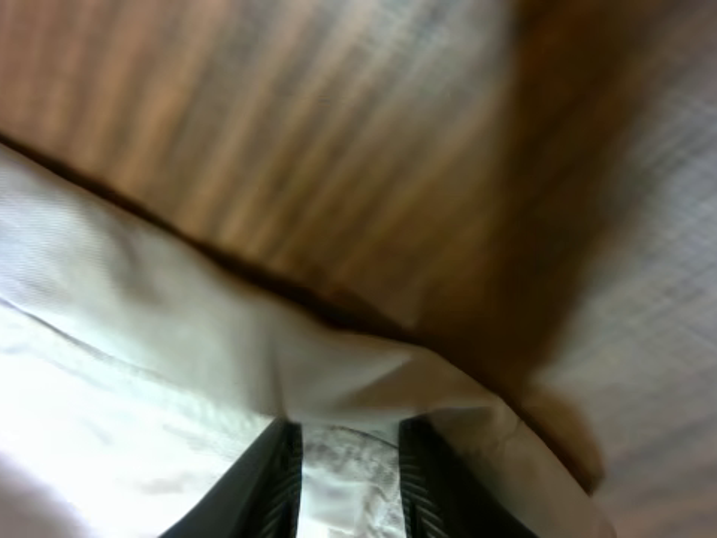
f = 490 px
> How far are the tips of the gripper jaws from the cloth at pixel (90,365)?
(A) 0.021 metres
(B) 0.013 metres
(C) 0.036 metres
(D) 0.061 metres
(D) 0.061 metres
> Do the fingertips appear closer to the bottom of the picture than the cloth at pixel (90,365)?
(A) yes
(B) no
(A) yes
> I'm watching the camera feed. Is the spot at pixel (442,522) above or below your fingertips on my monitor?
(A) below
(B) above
(A) below
